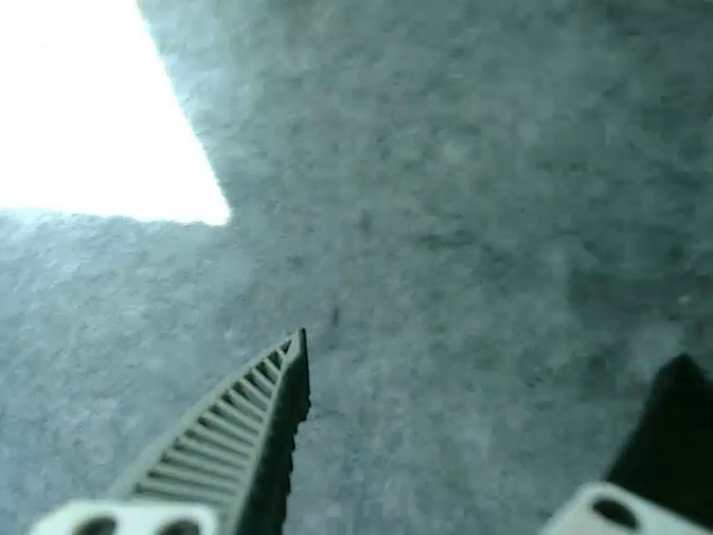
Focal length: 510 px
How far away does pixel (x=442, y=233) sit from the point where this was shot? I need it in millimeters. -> It's about 182mm away.
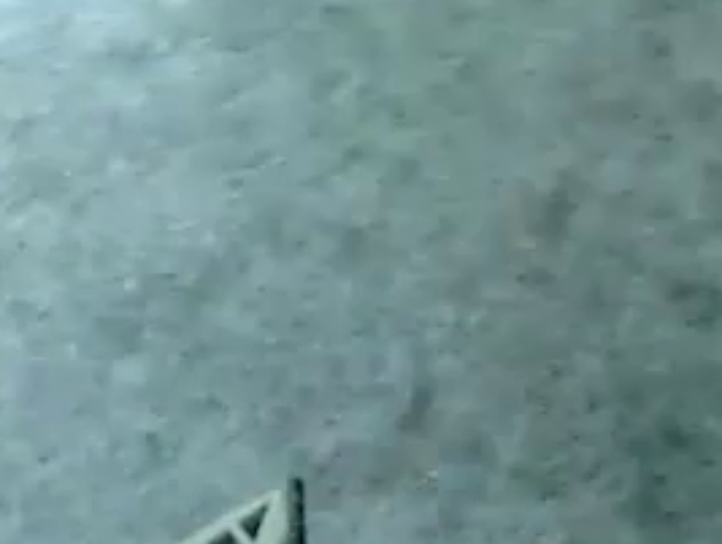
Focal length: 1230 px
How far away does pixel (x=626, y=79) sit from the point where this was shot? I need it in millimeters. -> It's about 168mm away.
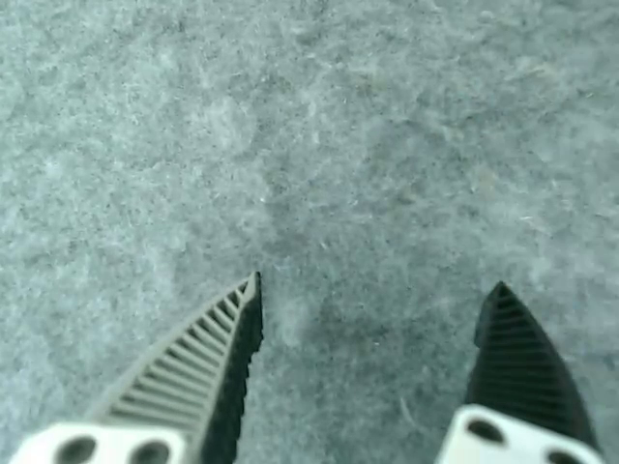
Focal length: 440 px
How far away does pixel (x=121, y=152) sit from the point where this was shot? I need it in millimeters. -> It's about 169mm away.
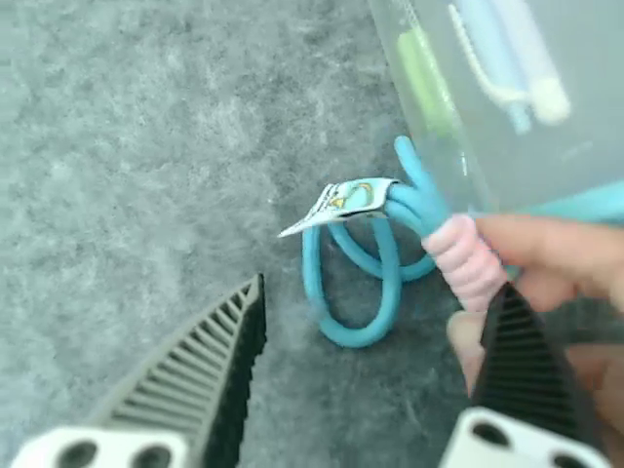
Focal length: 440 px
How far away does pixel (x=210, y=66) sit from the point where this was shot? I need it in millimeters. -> It's about 155mm away.
